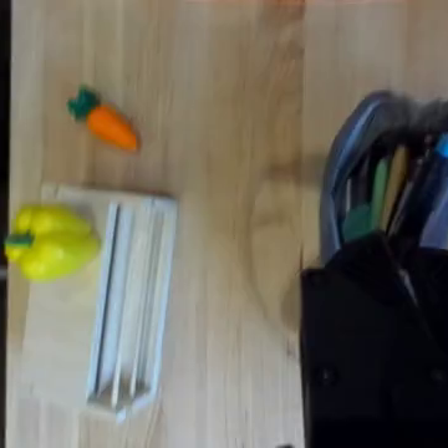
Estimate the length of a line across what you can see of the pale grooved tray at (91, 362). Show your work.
True size: about 19.1 cm
Opposite edges: (86, 408), (110, 192)
Size in pixels = sqrt((110 - 86)^2 + (408 - 192)^2) = 217 px
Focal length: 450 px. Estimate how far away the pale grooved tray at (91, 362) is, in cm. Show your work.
Depth = focal length * true size / size in pixels = 450 * 19.1 / 217 = 39.6 cm
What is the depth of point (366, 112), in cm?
31.4
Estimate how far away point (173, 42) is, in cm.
44.9
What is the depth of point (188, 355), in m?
0.44
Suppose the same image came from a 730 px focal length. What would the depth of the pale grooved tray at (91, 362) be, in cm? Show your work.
Depth = focal length * true size / size in pixels = 730 * 19.1 / 217 = 64.3 cm
